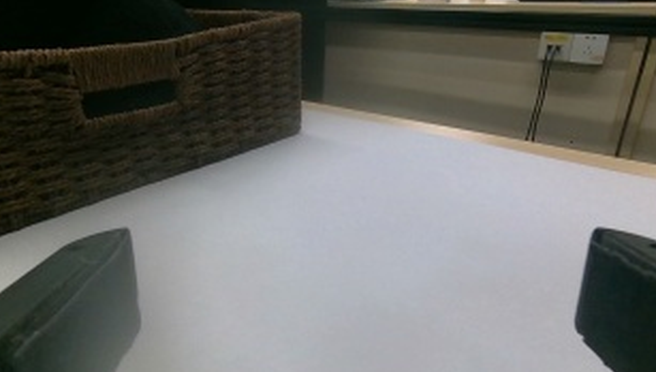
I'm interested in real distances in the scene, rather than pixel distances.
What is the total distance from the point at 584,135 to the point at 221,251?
158.7 cm

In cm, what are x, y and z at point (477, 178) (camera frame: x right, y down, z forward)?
(12.4, -0.6, 39.2)

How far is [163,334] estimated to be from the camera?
0.222 m

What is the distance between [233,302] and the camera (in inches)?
9.64

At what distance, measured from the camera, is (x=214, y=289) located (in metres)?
0.254

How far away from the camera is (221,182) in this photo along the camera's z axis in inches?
15.36

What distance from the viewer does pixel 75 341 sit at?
67 mm

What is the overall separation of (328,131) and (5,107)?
0.996 ft

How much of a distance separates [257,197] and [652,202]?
294mm

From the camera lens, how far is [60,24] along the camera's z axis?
14.99 inches

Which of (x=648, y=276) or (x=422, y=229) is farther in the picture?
(x=422, y=229)

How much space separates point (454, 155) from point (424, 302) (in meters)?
0.226

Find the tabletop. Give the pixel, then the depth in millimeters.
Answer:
(377, 279), 263 millimeters

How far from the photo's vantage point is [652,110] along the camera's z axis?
1408mm

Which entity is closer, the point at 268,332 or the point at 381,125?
the point at 268,332

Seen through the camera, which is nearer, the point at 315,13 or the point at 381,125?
the point at 381,125

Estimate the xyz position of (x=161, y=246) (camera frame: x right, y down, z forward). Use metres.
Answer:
(-0.108, 0.040, 0.297)

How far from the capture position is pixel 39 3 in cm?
38.1
